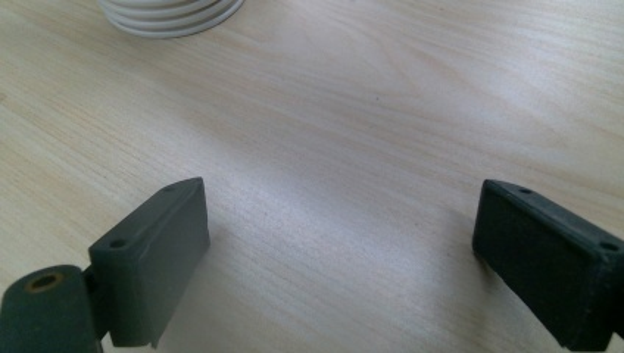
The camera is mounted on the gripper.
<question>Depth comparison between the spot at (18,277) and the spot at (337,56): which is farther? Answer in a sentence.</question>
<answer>Out of the spot at (18,277) and the spot at (337,56), the one further from the camera is the spot at (337,56).</answer>
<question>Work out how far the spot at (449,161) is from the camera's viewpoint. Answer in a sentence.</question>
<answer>Seen from the camera, the spot at (449,161) lies at a depth of 11.5 centimeters.</answer>
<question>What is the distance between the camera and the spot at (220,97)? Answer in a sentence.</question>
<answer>From where the picture was taken, the spot at (220,97) is about 12.9 centimeters away.</answer>
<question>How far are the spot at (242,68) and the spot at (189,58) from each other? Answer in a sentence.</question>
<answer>The distance separating the spot at (242,68) and the spot at (189,58) is roughly 2.5 centimeters.</answer>
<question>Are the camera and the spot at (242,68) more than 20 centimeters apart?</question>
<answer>no</answer>
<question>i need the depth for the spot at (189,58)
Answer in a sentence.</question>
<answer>Measured from the camera, the spot at (189,58) is 14.0 centimeters away.</answer>
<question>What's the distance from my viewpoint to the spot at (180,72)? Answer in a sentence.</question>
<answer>From the viewpoint of this photo, the spot at (180,72) is 13.6 centimeters away.</answer>
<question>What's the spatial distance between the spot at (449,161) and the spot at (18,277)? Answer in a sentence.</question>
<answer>The segment joining the spot at (449,161) and the spot at (18,277) has a length of 14.4 centimeters.</answer>
